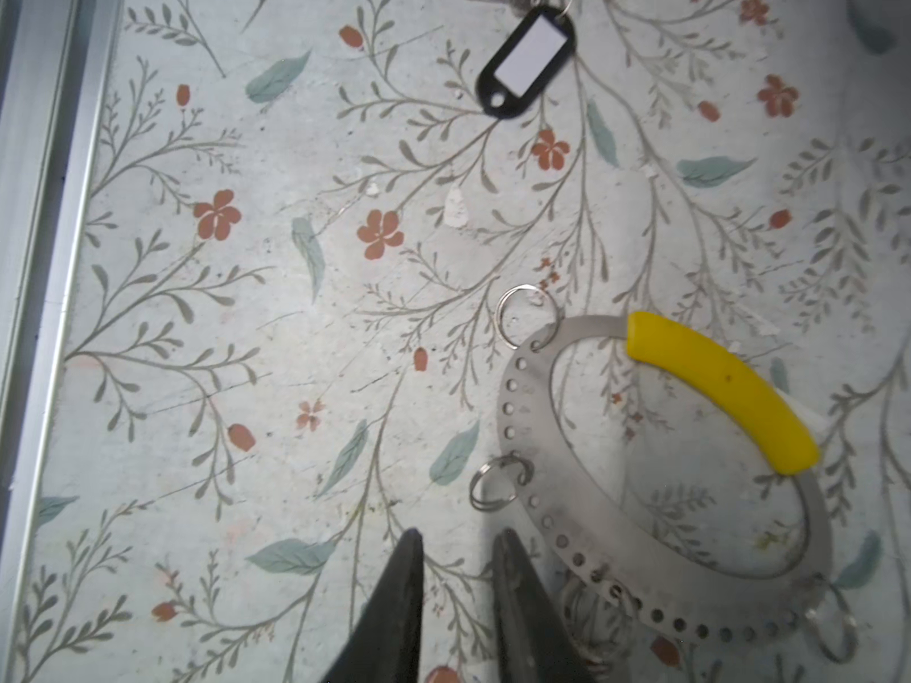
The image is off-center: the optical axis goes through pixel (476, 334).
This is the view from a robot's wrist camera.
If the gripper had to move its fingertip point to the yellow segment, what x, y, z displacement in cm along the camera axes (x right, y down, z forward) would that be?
(7.6, -4.6, 4.7)
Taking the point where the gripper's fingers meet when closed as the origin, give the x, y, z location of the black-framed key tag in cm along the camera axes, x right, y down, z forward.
(3.0, -15.4, 5.8)
